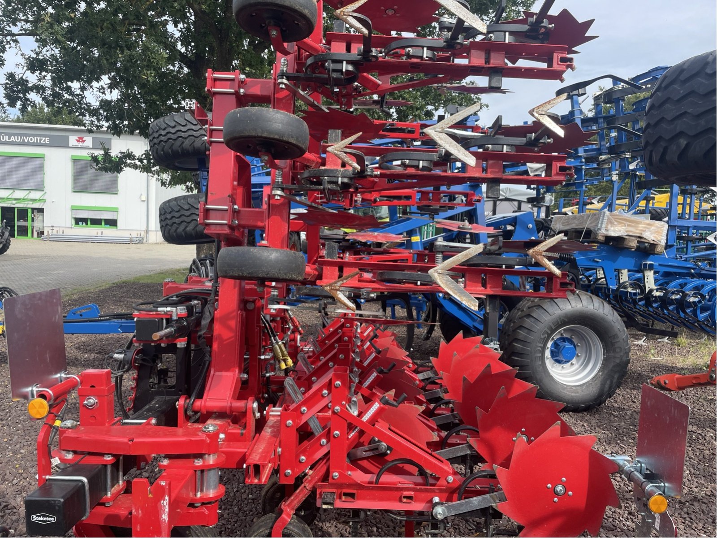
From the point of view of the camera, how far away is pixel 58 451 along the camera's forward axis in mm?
2352

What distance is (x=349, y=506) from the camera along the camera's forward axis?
248 cm

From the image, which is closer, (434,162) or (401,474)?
(401,474)

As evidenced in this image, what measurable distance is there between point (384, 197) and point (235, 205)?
2.38 m

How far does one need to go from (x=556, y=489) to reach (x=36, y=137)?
159ft

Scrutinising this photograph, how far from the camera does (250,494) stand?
338 centimetres

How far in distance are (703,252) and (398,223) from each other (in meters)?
6.23

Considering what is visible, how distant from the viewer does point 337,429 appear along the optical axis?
2.52 m

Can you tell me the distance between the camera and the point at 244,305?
10.4 feet

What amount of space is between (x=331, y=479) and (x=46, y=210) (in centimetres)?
4504

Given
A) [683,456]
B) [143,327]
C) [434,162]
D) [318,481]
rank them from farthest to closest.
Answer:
[434,162] > [143,327] > [318,481] > [683,456]

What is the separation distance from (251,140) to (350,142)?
654mm

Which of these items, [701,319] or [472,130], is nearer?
[472,130]

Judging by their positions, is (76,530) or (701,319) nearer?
(76,530)

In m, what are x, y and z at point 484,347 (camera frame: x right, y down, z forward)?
(0.95, 0.59, 3.69)

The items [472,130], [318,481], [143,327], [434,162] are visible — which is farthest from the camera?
[472,130]

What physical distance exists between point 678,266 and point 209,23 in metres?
9.08

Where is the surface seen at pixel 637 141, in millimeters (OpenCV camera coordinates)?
(3660, -1675, 6469)

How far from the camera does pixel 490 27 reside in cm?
259

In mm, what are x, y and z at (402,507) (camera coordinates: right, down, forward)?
(221, 1204, 2488)

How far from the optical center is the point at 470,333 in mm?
7219

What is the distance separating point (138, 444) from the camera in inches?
91.2

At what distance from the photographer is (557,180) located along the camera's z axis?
2.82 m
